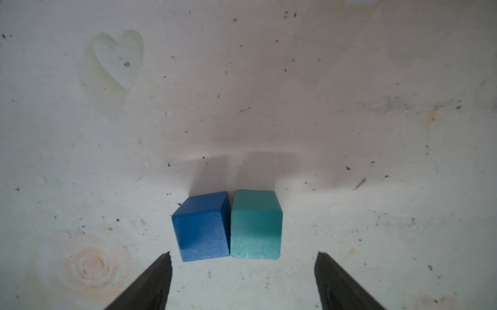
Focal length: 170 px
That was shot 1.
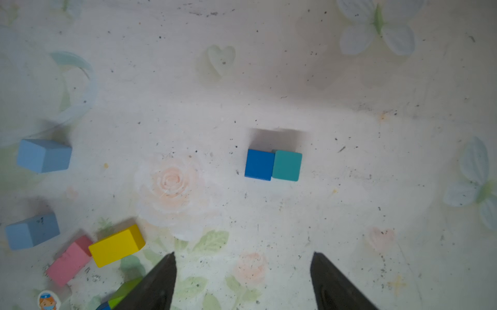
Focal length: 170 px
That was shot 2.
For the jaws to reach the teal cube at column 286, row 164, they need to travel 4.9 cm right, 0.0 cm up and 10.8 cm forward.
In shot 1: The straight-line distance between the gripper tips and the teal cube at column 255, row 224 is 2.0 cm.
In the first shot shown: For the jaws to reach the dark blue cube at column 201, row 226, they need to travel 2.3 cm left, 1.1 cm up and 1.4 cm forward.
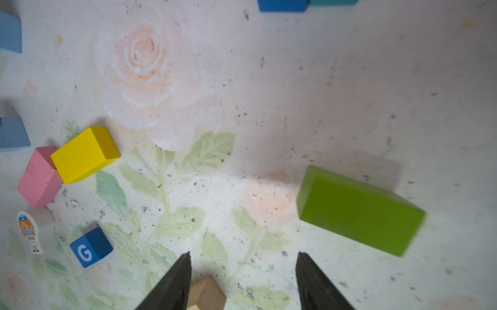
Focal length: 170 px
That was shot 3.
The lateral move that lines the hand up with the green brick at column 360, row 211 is 7.0 cm right.
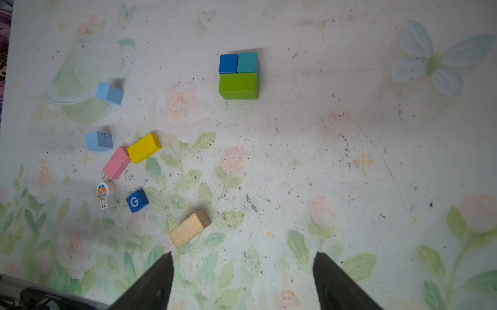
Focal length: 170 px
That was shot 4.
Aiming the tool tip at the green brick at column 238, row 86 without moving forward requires 0.5 cm left and 6.6 cm up.
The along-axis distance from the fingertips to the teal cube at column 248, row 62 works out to 24.7 cm.
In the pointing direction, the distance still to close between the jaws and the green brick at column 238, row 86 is 23.4 cm.
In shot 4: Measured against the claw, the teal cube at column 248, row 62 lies right.
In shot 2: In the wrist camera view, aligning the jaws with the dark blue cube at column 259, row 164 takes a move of 1.9 cm right and 0.0 cm up.
